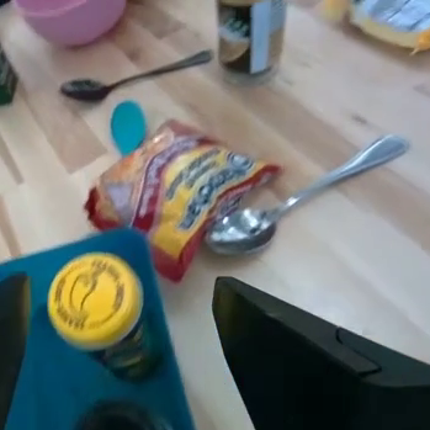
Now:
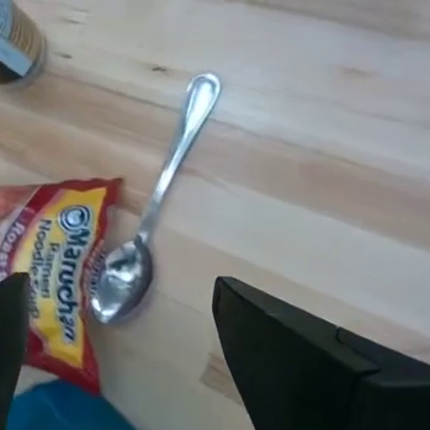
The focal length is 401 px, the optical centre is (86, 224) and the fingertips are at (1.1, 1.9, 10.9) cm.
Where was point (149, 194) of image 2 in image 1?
[296, 190]
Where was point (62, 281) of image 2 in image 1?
[208, 184]
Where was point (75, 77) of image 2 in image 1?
[287, 97]
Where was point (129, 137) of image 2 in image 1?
[306, 148]
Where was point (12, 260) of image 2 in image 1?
[176, 155]
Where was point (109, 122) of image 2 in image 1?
[295, 133]
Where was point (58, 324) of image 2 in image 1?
[183, 213]
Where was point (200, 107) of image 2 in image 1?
[377, 154]
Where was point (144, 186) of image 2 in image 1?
[296, 183]
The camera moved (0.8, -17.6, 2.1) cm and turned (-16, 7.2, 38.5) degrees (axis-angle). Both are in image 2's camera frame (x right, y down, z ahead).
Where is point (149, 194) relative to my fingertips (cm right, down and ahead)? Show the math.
Match in image 1: (296, 190)
Lens distortion: small
Without the rotation = (296, 190) rotated by (16, -7.2, -38.5) degrees = (151, -34)
Disparity in y = -34 - 194 = -228 px
Pixels from centre = -34 - 224 = -258 px
Depth = (focal length * move down - pixels from centre * move ahead) / disparity = (401 * (-17.6) - (-258) * 2.1) / (-228) = (-7057.6 - (-541.8)) / (-228) = -6515.8 / (-228) = 28.6 cm
Right of the camera = (x - centre x) * depth / focal length = (149 - 86) * 28.6 / 401 = 4.5 cm
Down from the camera = (y - centre y) * depth / focal length = (194 - 224) * 28.6 / 401 = -2.1 cm
From the fingertips = (right, down, depth) - fingertips = (4.5, -2.1, 28.6) - (1.1, 1.9, 10.9) = (3.4, -4.0, 17.7) cm
Between the fingers? no
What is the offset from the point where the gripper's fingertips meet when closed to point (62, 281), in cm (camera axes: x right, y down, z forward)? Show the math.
Match in image 1: (208, 184)
Lens distortion: small
Without the rotation = (208, 184) rotated by (16, -7.2, -38.5) degrees = (74, 18)
Disparity in y = 18 - 281 = -263 px
Pixels from centre = 18 - 224 = -206 px
Depth = (focal length * move down - pixels from centre * move ahead) / disparity = (401 * (-17.6) - (-206) * 2.1) / (-263) = (-7057.6 - (-432.6)) / (-263) = -6625 / (-263) = 25.2 cm
Right of the camera = (x - centre x) * depth / focal length = (62 - 86) * 25.2 / 401 = -1.5 cm
Down from the camera = (y - centre y) * depth / focal length = (281 - 224) * 25.2 / 401 = 3.6 cm
From the fingertips = (right, down, depth) - fingertips = (-1.5, 3.6, 25.2) - (1.1, 1.9, 10.9) = (-2.6, 1.7, 14.3) cm
Between the fingers? no
